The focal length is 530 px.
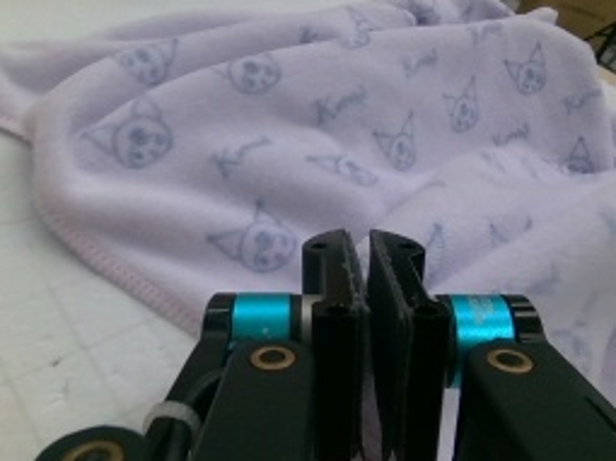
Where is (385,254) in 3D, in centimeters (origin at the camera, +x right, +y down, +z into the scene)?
(1.4, 0.5, 9.6)

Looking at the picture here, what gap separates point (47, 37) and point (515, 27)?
0.762 ft

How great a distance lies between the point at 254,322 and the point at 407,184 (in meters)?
0.150

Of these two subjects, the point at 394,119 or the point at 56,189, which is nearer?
the point at 56,189

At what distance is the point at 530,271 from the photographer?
16.5 centimetres

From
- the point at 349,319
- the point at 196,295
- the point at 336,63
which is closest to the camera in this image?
the point at 349,319

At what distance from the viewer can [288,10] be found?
37.2 centimetres

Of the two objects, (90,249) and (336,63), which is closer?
(90,249)

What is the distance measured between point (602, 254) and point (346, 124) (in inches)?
4.18

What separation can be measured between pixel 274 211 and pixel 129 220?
0.050 metres

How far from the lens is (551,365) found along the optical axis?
0.070 meters

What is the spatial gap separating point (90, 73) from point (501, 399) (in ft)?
0.604

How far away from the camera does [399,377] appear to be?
8.0 centimetres

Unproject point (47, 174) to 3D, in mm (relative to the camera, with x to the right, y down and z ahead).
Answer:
(-85, -18, 172)

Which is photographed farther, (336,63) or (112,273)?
(336,63)

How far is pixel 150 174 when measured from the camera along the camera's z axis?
181mm

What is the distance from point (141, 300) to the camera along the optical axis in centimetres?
16.2

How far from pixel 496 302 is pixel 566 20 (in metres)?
2.883

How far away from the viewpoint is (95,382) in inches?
5.45

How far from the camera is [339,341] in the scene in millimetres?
79

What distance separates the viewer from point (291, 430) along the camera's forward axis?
5.7cm

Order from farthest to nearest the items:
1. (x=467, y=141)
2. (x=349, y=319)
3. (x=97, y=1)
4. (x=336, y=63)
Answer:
1. (x=97, y=1)
2. (x=467, y=141)
3. (x=336, y=63)
4. (x=349, y=319)

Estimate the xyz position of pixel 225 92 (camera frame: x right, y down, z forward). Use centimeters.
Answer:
(-3.1, -5.1, 19.7)
